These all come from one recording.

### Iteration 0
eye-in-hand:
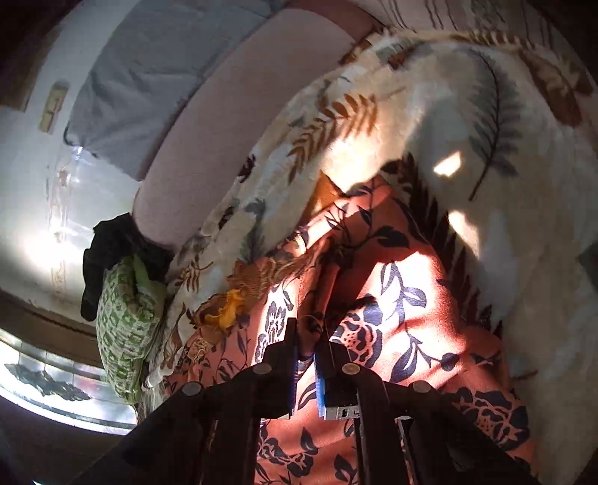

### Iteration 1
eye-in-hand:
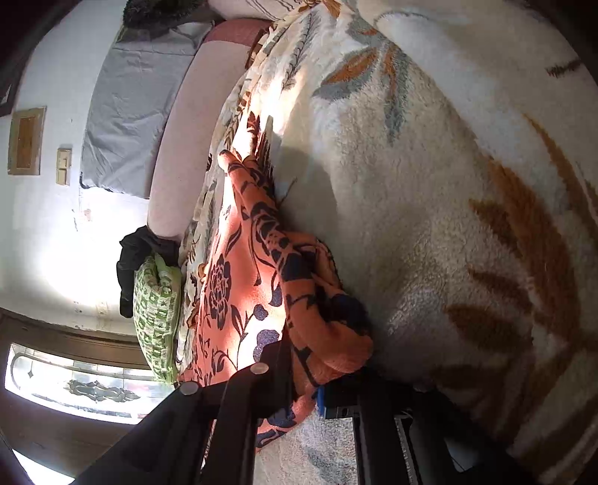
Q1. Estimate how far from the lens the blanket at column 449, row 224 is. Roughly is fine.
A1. approx. 6 cm

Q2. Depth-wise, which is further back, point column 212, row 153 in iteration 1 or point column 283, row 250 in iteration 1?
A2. point column 212, row 153 in iteration 1

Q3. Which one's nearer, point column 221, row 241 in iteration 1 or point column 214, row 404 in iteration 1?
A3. point column 214, row 404 in iteration 1

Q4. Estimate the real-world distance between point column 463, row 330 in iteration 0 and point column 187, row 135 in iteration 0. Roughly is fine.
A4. approx. 50 cm

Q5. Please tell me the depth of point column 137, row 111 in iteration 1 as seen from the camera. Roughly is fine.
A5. approx. 45 cm

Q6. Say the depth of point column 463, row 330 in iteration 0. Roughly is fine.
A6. approx. 11 cm

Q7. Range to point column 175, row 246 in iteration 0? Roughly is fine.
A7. approx. 46 cm

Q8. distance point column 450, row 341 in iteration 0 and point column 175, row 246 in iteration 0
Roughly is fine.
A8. approx. 53 cm

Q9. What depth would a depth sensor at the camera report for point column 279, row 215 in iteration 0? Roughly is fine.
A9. approx. 29 cm

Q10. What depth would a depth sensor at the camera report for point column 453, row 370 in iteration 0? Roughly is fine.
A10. approx. 10 cm

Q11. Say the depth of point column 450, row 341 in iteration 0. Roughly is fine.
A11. approx. 11 cm

